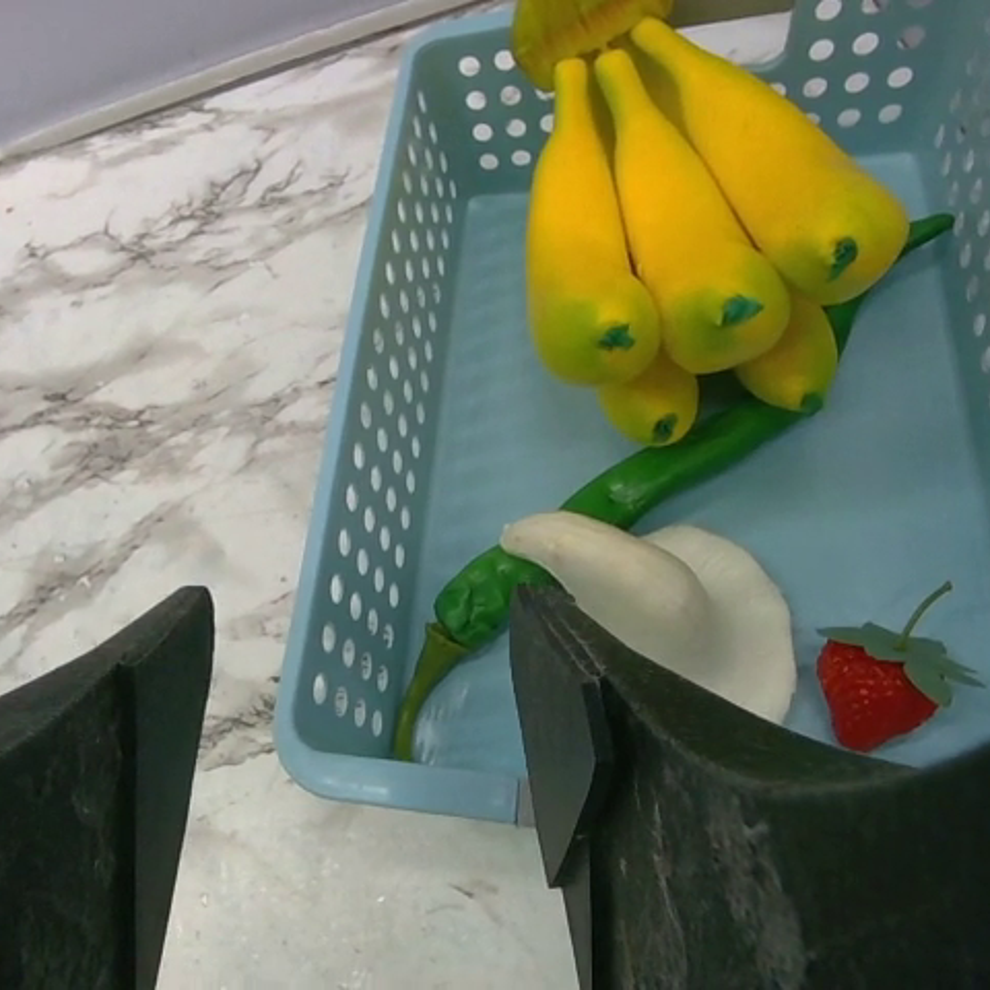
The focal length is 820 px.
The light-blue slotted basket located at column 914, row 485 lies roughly 8.6 in from the fingertips.
